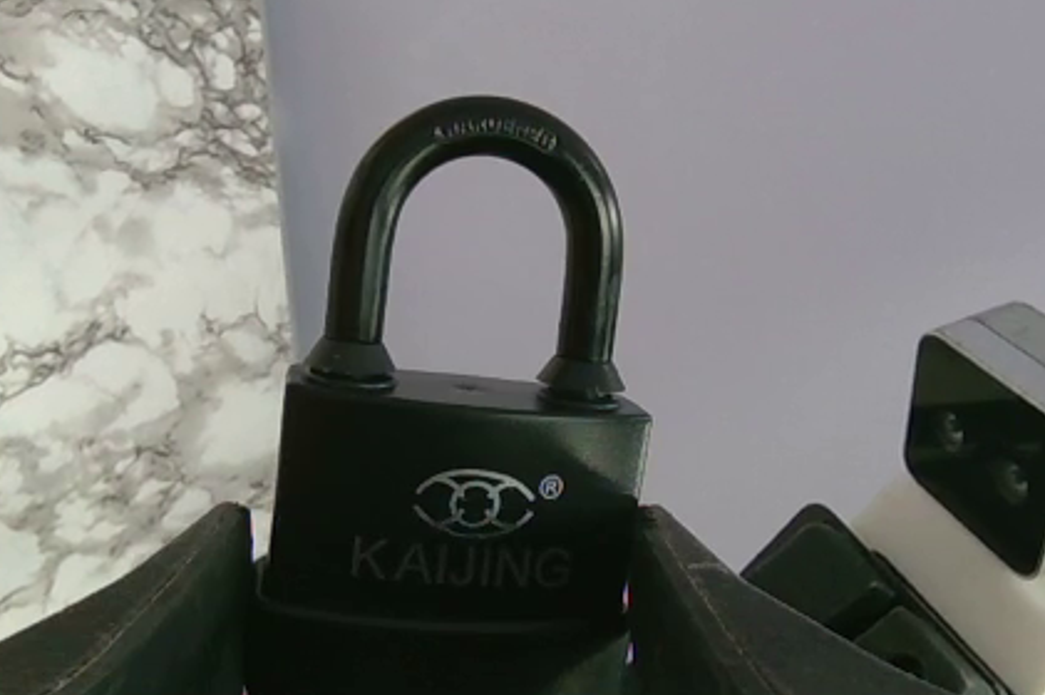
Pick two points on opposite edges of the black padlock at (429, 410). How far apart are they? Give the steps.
Real size ≈ 5.0 cm
Endpoints: (286, 396), (647, 432)
Size in the image = √((647 − 286)² + (432 − 396)²) = 363 px
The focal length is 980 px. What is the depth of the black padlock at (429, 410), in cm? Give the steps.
Depth = focal length × real size / size in the image = 980 × 5.0 / 363 = 13.5 cm
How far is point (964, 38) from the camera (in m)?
0.51
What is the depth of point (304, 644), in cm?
12.9
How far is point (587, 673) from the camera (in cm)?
13.8
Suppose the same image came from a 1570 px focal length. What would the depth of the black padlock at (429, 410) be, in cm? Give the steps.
Depth = focal length × real size / size in the image = 1570 × 5.0 / 363 = 21.6 cm
